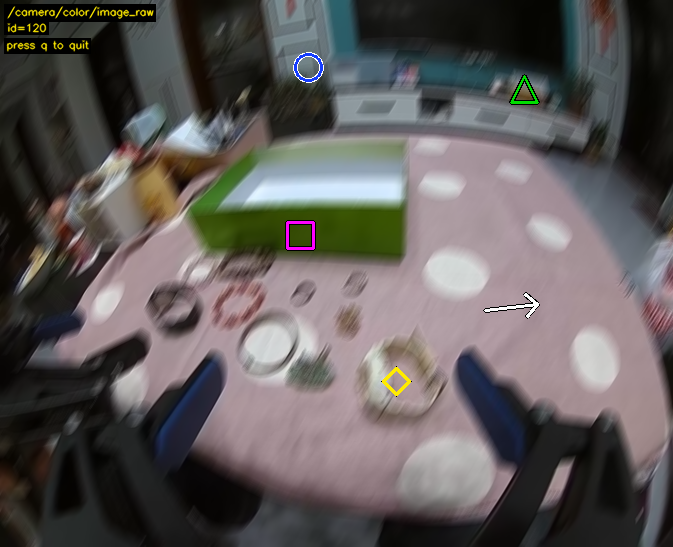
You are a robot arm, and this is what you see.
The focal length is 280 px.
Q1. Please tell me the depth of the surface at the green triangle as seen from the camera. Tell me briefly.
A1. Around 56.3 inches.

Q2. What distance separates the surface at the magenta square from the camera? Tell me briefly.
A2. That's 12.3 inches.

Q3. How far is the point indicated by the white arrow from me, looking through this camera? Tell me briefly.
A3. Close to 9.3 inches.

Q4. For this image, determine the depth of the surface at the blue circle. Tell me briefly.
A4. I'd say 69.2 inches.

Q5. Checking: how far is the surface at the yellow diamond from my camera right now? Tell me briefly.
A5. That's 8.4 inches.

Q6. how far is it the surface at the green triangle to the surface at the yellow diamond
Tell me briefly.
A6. I'd say 95.5 inches.

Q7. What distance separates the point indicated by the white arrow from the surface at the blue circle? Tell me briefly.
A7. Just about 91.0 inches.

